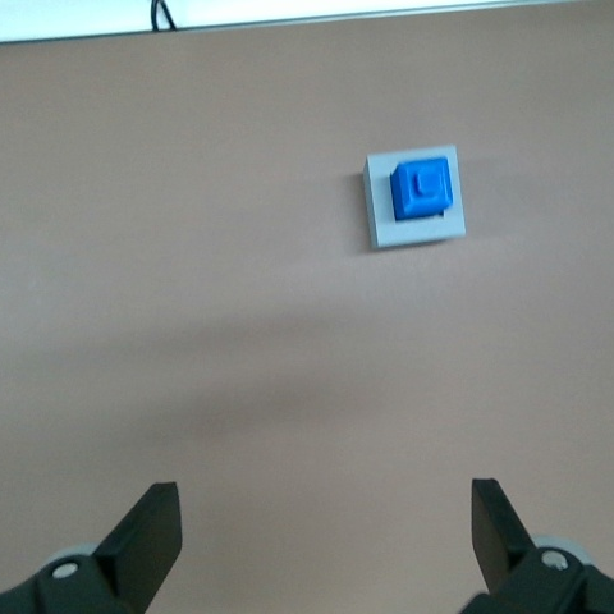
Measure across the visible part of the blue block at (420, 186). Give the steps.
Physical span ≈ 5.2 cm
Edges: (417, 160), (425, 217)
Span in pixels = √((425 - 417)² + (217 - 160)²) = 58 px
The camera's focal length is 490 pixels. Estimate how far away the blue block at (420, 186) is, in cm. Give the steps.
Distance = focal length · physical span / span in pixels = 490 · 5.2 / 58 = 43.9 cm
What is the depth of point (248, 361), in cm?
57.1
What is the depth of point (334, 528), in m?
0.587
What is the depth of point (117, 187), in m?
0.551
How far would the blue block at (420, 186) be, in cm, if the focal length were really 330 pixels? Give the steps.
Distance = focal length · physical span / span in pixels = 330 · 5.2 / 58 = 29.6 cm
